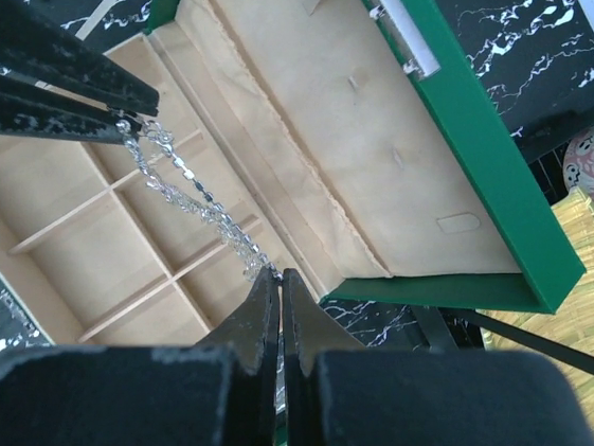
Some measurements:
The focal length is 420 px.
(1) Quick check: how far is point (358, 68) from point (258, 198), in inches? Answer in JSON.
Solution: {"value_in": 5.3}
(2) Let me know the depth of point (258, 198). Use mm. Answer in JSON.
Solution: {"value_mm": 296}
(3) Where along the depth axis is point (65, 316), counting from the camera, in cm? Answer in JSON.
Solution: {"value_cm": 30.3}
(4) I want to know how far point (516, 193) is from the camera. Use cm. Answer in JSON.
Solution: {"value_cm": 15.3}
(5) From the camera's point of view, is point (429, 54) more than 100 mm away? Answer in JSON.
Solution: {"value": true}
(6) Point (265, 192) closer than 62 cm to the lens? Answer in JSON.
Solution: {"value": true}
